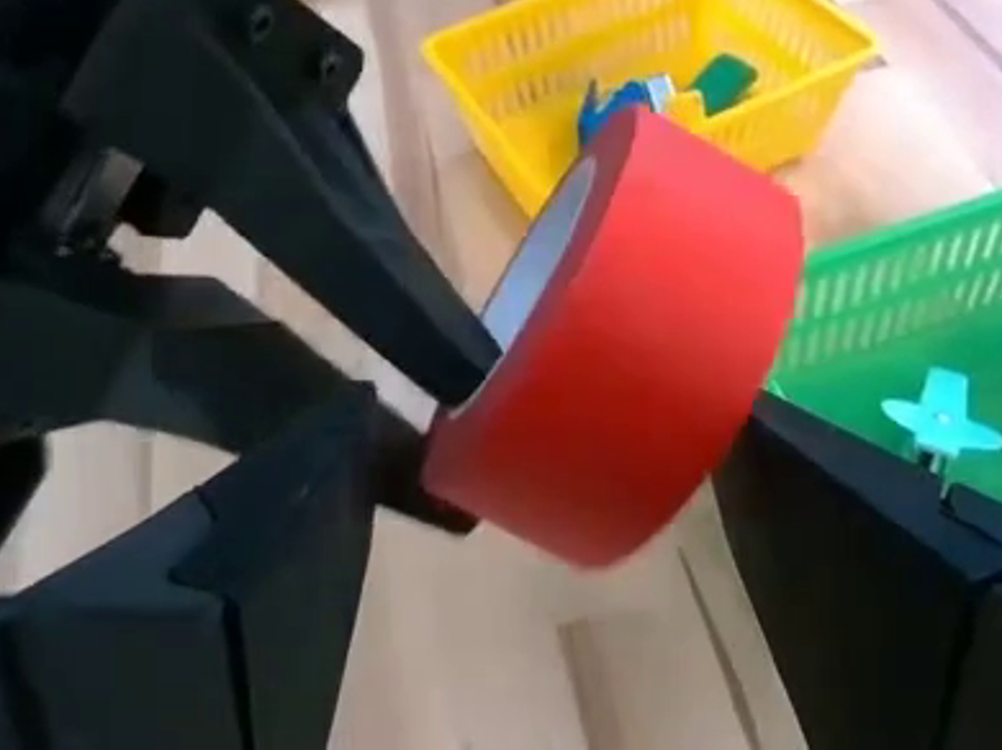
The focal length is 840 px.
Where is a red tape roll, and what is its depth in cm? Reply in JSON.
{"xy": [635, 314], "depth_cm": 9.2}
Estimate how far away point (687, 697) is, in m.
0.241
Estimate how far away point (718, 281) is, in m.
0.094
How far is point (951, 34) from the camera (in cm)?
40.2
